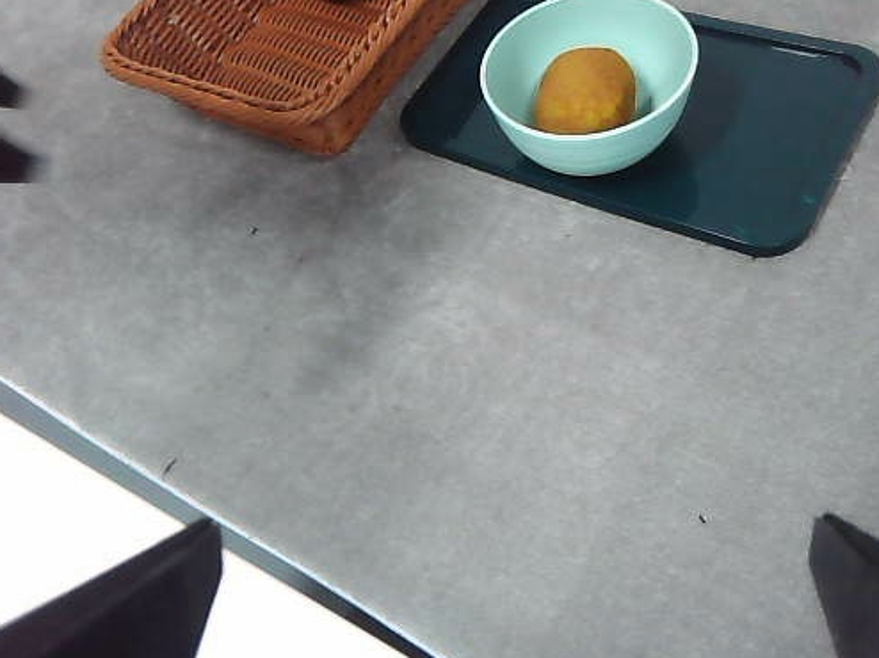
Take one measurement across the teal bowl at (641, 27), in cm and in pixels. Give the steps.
Physical size: about 11.9 cm
Opposite edges: (501, 127), (693, 30)
Size in the image = sqrt((693 - 501)^2 + (127 - 30)^2) = 215 px
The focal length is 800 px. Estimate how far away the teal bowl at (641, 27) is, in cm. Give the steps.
Depth = focal length * physical size / size in the image = 800 * 11.9 / 215 = 44.3 cm
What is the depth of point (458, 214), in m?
0.482
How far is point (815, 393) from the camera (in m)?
0.385
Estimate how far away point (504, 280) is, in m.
0.451
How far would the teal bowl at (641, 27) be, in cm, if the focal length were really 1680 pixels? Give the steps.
Depth = focal length * physical size / size in the image = 1680 * 11.9 / 215 = 93.0 cm
